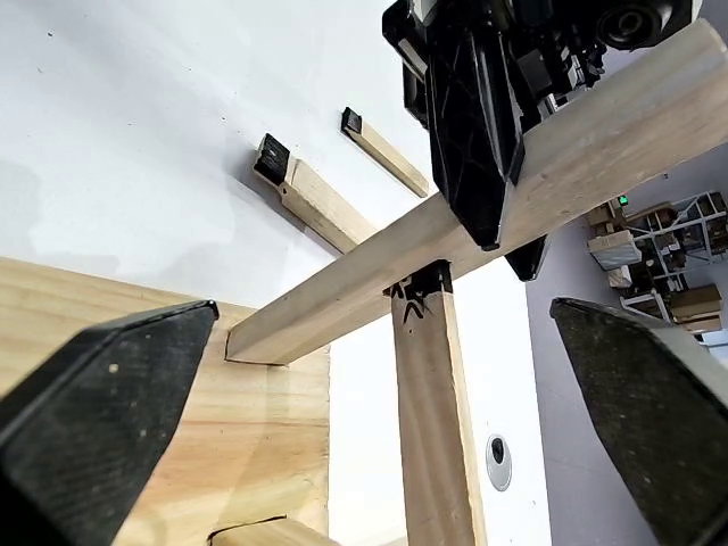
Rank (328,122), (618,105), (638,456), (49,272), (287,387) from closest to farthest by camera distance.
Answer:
(638,456), (618,105), (49,272), (287,387), (328,122)

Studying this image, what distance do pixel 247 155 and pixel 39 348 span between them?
0.181 m

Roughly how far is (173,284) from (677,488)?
223 millimetres

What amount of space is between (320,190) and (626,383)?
0.808ft

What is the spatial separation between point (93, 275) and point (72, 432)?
0.147 meters

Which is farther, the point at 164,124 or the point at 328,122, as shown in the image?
the point at 328,122

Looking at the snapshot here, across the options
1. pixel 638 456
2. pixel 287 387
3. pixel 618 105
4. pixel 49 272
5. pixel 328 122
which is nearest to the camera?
pixel 638 456

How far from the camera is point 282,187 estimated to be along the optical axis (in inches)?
10.06

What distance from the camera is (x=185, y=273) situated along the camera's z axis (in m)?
0.208

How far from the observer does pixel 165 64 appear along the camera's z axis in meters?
0.241

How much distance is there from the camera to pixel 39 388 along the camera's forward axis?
0.052 meters

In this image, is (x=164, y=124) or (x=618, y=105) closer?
(x=618, y=105)

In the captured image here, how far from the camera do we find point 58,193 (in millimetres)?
175

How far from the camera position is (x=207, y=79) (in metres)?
0.262

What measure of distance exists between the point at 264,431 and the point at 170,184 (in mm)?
163

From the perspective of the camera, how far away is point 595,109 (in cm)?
9.8

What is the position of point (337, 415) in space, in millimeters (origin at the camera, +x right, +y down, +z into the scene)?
(-25, 92, 252)

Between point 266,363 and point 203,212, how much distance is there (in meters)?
0.108

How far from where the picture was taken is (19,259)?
156 millimetres

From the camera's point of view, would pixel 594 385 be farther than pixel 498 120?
No

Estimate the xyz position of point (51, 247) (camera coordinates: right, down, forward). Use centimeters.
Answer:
(-15.4, -2.1, 16.6)

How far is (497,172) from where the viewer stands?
0.106 meters

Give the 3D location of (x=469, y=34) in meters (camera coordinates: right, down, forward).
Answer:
(0.034, -0.088, 0.119)
